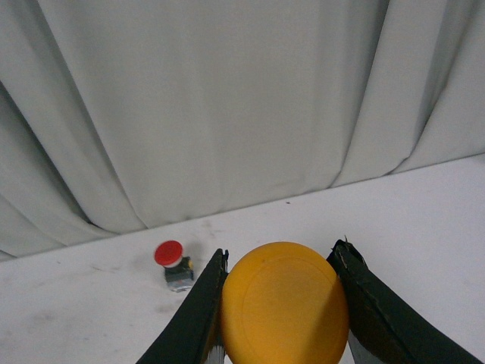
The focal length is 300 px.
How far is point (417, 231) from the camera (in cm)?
46.2
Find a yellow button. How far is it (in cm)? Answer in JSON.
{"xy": [285, 315], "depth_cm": 7.6}
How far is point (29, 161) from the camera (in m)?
0.365
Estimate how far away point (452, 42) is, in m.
0.371
